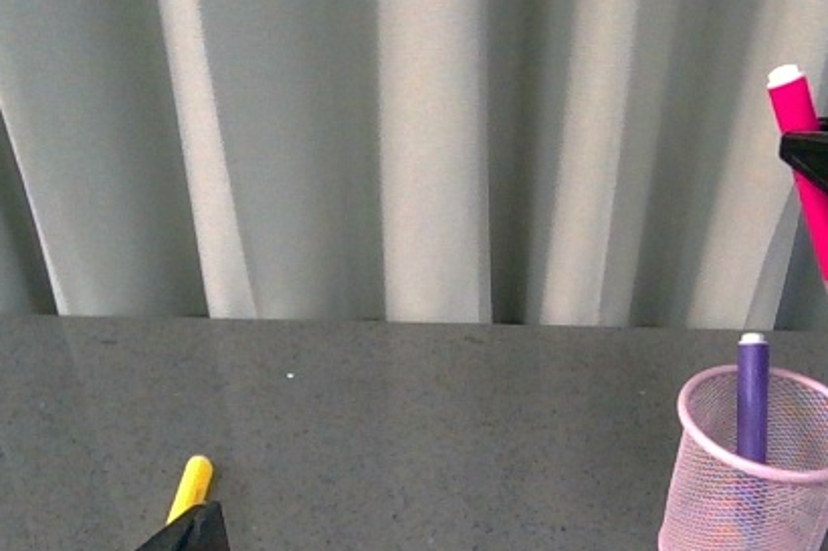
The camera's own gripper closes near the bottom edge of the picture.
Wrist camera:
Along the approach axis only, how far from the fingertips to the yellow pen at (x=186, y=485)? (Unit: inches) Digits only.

11.3

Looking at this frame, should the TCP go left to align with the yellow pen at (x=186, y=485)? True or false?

True.

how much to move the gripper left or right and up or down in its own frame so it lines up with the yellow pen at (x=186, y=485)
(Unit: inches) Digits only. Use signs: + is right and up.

-6.7, -8.8

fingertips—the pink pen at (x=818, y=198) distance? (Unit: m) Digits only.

0.269

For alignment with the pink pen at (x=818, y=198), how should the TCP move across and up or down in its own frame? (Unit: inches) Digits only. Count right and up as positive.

5.2, -1.4

